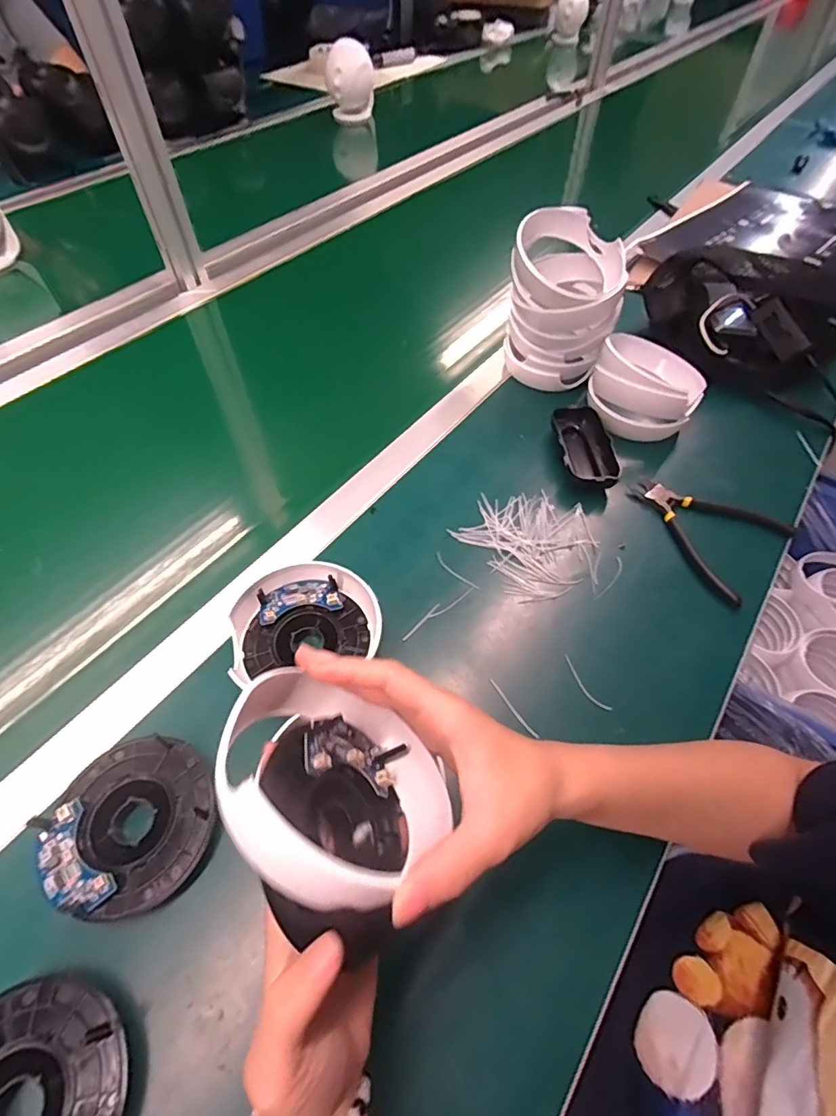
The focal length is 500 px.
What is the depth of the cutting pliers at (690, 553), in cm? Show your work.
Opposite edges: (629, 492), (795, 533)
Actual size across the line of sight ≈ 16.4 cm
Size in pixels = √((795 − 629)² + (533 − 492)²) = 171 px
Distance = focal length × actual size / size in pixels = 500 × 16.4 / 171 = 48.0 cm
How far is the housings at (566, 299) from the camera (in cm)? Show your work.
Opposite edges: (575, 205), (558, 392)
Actual size across the line of sight ≈ 21.1 cm
Size in pixels = √((575 − 558)² + (392 − 205)²) = 188 px
Distance = focal length × actual size / size in pixels = 500 × 21.1 / 188 = 56.1 cm
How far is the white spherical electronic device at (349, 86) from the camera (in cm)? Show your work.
Opposite edges: (348, 37), (348, 124)
Actual size across the line of sight ≈ 21.0 cm
Size in pixels = 124 − 37 = 87 px
Distance = focal length × actual size / size in pixels = 500 × 21.0 / 87 = 120.7 cm
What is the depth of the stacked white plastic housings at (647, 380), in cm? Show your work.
Opposite edges: (592, 368), (690, 417)
Actual size across the line of sight ≈ 12.1 cm
Size in pixels = √((690 − 592)² + (417 − 368)²) = 110 px
Distance = focal length × actual size / size in pixels = 500 × 12.1 / 110 = 55.0 cm
